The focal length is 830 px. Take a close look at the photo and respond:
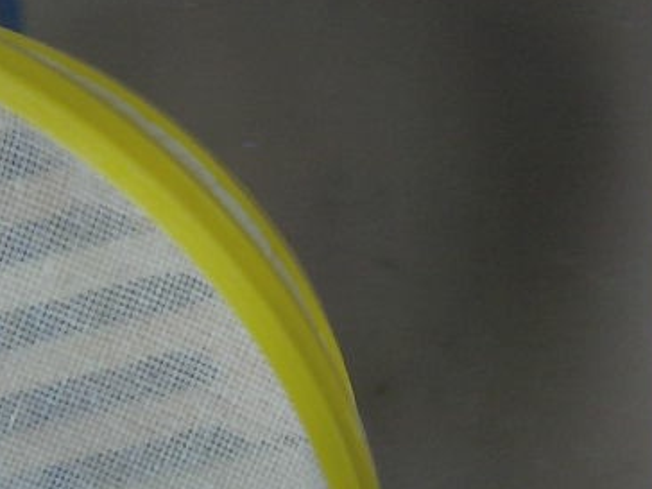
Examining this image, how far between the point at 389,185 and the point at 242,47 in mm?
72

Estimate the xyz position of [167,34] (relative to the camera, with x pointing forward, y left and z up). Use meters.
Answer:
(0.299, 0.057, 0.075)

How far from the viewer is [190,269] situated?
6.03 inches

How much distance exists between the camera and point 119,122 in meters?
0.12

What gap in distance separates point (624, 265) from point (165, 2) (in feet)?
0.63

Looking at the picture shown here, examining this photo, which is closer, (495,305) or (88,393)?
(88,393)

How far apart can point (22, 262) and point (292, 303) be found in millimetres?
57

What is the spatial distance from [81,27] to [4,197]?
6.44 inches

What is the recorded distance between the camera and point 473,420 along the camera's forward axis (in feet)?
1.03

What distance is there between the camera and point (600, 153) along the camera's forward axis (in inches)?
12.21

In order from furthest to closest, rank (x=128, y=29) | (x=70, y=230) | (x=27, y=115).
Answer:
(x=128, y=29) → (x=70, y=230) → (x=27, y=115)

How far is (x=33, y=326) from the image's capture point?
156 millimetres

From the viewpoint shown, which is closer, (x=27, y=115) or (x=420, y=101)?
(x=27, y=115)

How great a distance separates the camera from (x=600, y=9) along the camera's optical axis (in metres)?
0.31

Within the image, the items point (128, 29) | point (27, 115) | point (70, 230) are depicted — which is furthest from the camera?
point (128, 29)

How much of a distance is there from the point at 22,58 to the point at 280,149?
0.604 ft

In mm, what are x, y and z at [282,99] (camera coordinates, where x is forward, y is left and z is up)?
(303, 16, 52)

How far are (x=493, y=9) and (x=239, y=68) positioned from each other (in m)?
0.09

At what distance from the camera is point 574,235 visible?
1.022ft

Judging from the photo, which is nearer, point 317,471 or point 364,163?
point 317,471

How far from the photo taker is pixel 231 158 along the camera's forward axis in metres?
0.30

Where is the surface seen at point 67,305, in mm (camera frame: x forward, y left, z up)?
(155, 49, -11)

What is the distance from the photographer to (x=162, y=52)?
299 millimetres
